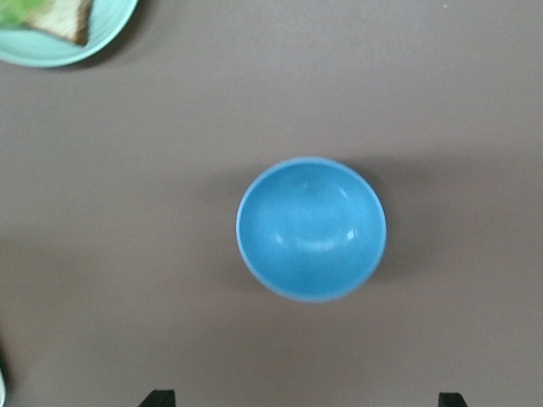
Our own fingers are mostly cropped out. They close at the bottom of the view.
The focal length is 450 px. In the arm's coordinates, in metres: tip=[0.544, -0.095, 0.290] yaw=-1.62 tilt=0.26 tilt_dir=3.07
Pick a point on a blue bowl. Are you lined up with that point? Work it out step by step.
Blue bowl: at (312, 224)
Spot straight below the gripper: (326, 200)
Offset right in the image ≈ -0.015 m
Offset up in the image ≈ -0.024 m
Image right, in the arm's axes = (cos(yaw), sin(yaw)) = (cos(-1.62), sin(-1.62)) = (-0.049, -0.999)
Image up, in the arm's axes = (-sin(yaw), cos(yaw)) = (0.999, -0.049)
Move = offset right * image right + offset up * image up = -0.015 * (-0.049, -0.999) + (-0.024) * (0.999, -0.049) = (-0.023, 0.016) m
Goal = tip + move = (0.544, -0.095) + (-0.023, 0.016) = (0.521, -0.079) m
Distance to move = sqrt((-0.023)^2 + 0.016^2) = 0.028 m
Lined up (within 0.02 m)? 0.028 >= 0.02, so no
